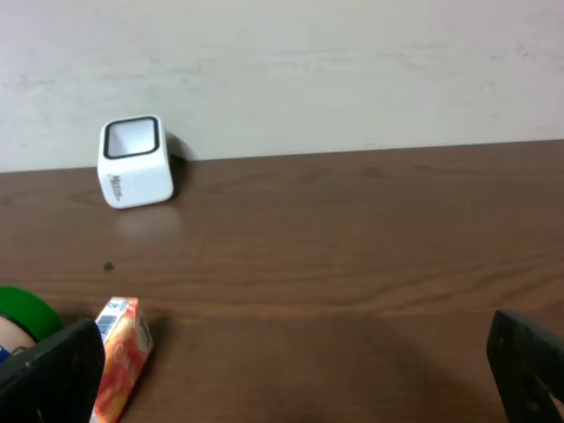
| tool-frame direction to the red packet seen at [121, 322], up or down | Down |
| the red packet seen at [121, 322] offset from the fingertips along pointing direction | 13 centimeters |
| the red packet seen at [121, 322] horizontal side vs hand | Left |
